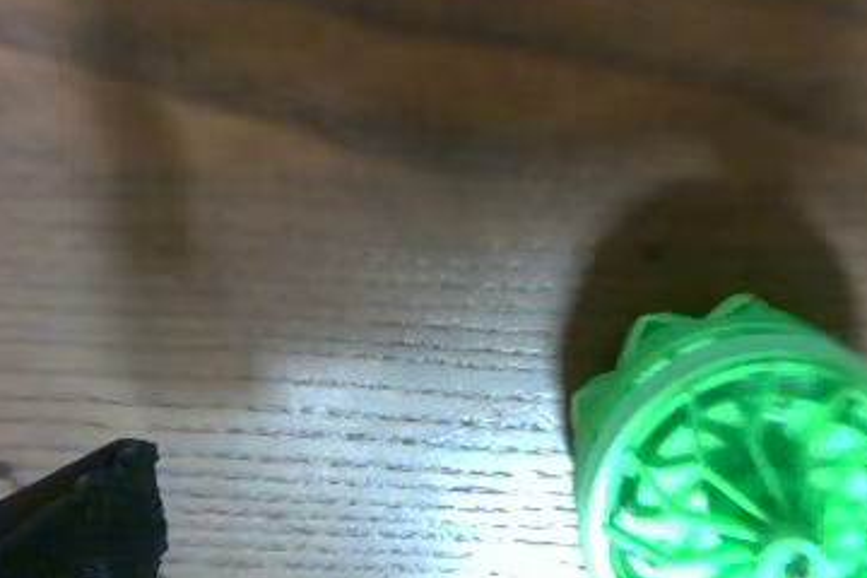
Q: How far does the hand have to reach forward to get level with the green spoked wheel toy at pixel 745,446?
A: 1.1 centimetres
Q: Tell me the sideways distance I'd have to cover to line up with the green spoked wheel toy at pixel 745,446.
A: 3.1 centimetres to the right
